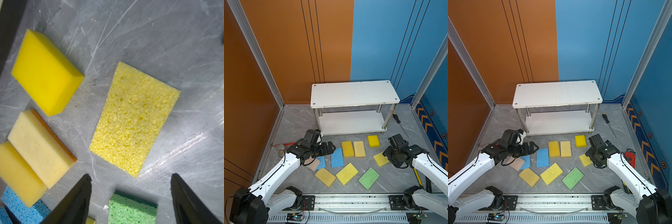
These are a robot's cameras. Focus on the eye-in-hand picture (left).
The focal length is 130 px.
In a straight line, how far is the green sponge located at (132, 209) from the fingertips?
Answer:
12 centimetres
